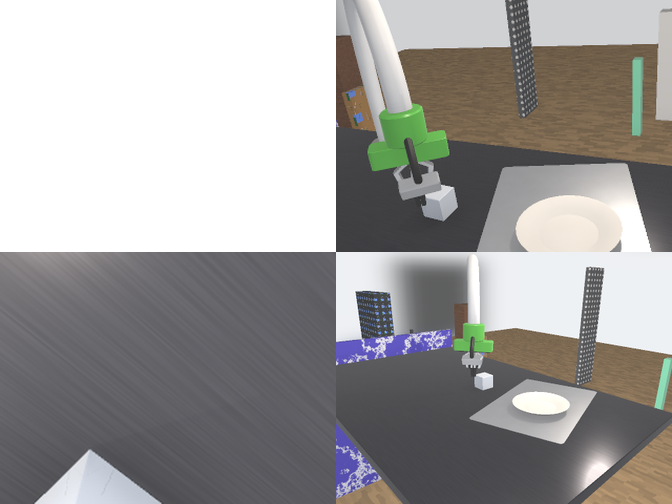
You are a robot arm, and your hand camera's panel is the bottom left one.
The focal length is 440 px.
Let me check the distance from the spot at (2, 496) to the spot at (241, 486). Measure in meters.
0.083 meters
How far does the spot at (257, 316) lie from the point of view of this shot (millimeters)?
128 millimeters
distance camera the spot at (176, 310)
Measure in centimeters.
12.7 centimeters
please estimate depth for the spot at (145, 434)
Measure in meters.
0.142 meters
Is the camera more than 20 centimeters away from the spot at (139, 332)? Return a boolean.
False
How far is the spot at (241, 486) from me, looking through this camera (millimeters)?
150 millimeters
